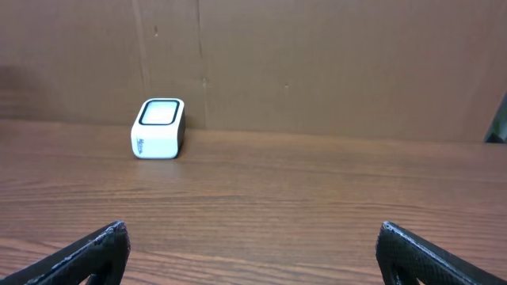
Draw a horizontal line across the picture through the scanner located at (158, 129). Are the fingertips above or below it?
below
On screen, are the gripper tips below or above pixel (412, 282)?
above
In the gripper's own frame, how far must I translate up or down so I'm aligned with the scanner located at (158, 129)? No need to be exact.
11 cm down
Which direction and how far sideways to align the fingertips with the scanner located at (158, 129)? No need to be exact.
18 cm to the left
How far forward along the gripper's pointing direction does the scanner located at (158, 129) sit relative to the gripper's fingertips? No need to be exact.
38 cm
